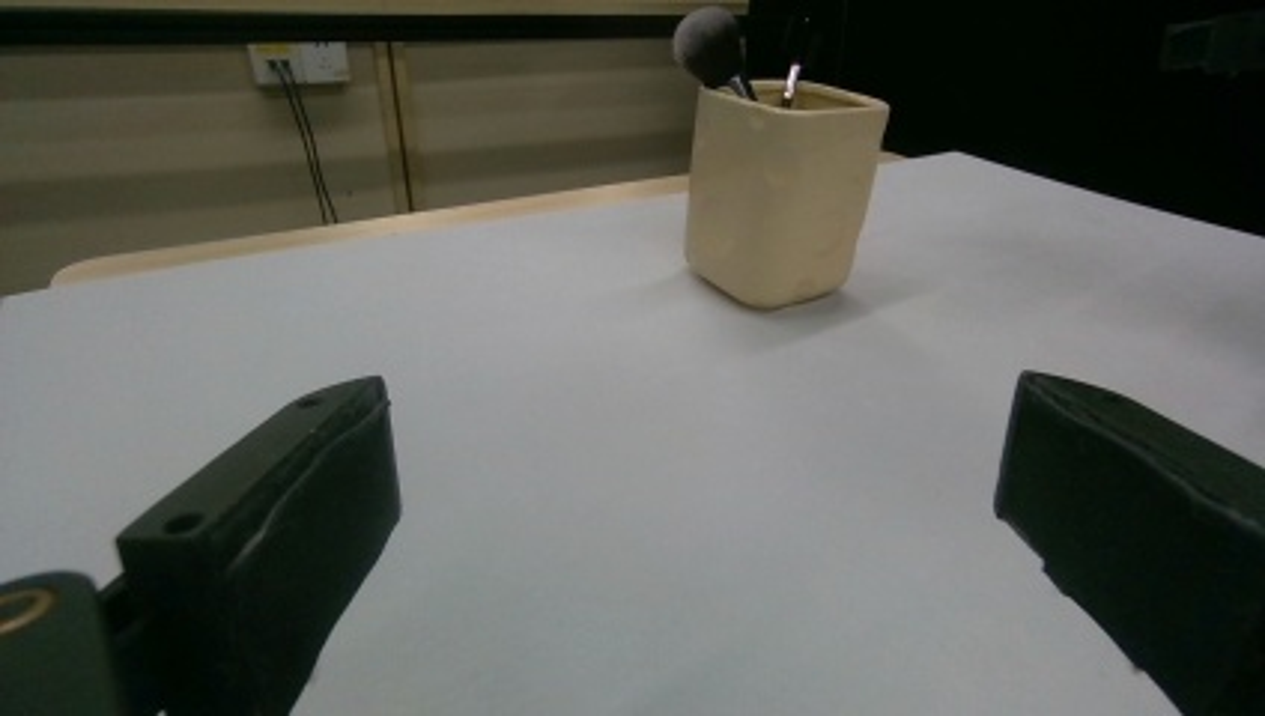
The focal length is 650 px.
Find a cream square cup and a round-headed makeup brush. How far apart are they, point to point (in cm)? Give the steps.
Cream square cup: pixel (780, 192), depth ≈ 32.1 cm
Round-headed makeup brush: pixel (708, 46), depth ≈ 32.8 cm
Gap across the image ≈ 8.4 cm
Depth gap = 32.8 − 32.1 = 0.7 cm
Straight-line distance = √(gap across the image² + depth gap²) = √(8.4² + 0.7²) = 8.4 cm
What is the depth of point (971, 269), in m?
0.432
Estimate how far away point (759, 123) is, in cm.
31.2
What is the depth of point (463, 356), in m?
0.312
